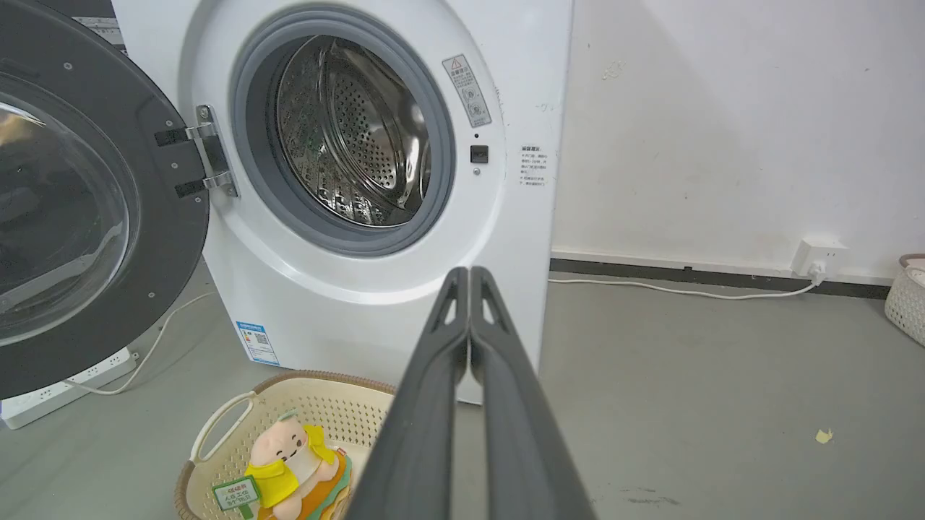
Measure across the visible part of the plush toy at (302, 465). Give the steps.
Physical size ≈ 14.1 cm
Edges: (248, 465), (351, 465)
Size in the image = 351 - 248 = 103 px
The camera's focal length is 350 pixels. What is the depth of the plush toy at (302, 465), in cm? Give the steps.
Distance from the camera = focal length · physical size / size in the image = 350 · 14.1 / 103 = 47.9 cm
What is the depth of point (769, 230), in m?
0.87
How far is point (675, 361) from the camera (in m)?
0.75
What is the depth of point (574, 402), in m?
0.68
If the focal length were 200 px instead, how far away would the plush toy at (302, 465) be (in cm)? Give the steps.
Distance from the camera = focal length · physical size / size in the image = 200 · 14.1 / 103 = 27.4 cm
